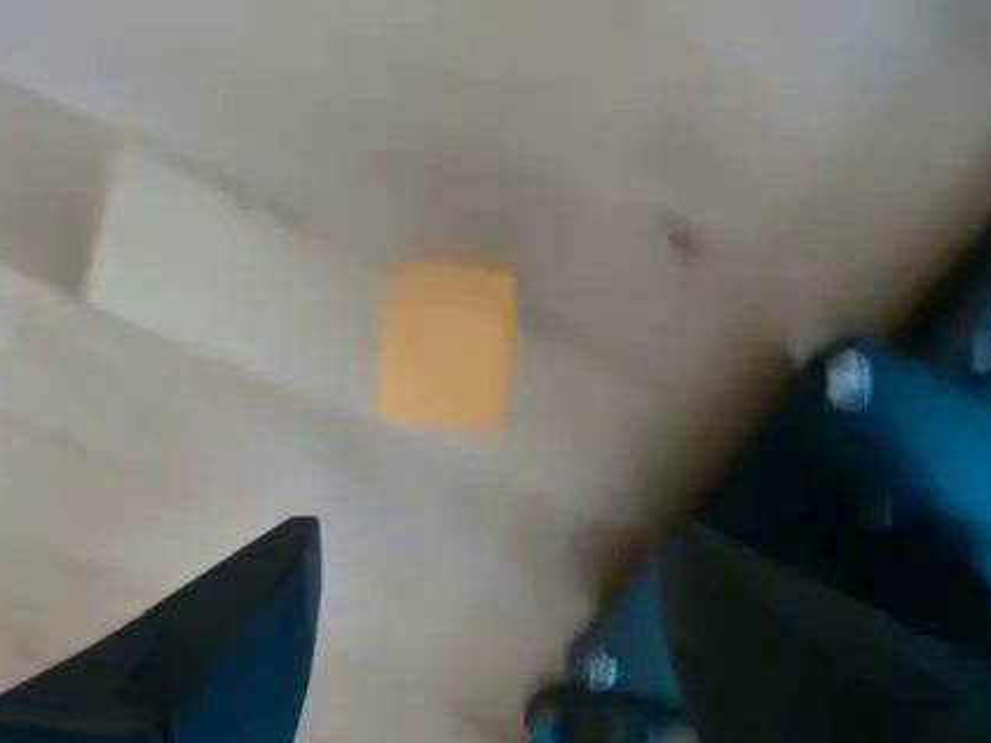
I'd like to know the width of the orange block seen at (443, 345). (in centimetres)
3.0 cm
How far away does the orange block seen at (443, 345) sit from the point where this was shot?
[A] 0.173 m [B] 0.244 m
A
